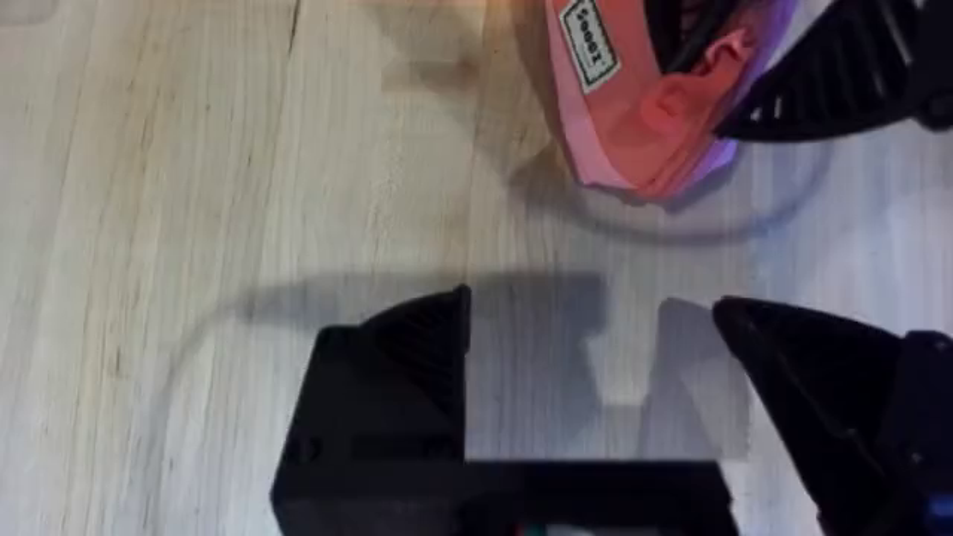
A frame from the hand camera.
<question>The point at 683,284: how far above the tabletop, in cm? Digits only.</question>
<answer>0.0</answer>
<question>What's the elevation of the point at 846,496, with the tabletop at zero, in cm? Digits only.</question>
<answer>13.4</answer>
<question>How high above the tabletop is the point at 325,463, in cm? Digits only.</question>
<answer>14.5</answer>
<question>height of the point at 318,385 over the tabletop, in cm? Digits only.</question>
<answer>12.9</answer>
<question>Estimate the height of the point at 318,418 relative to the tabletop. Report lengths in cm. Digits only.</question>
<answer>13.6</answer>
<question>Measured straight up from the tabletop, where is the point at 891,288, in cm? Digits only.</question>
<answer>0.0</answer>
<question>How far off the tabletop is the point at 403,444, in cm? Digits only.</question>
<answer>14.3</answer>
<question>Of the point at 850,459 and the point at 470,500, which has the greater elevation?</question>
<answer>point at 470,500</answer>
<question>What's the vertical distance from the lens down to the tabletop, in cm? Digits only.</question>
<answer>25.0</answer>
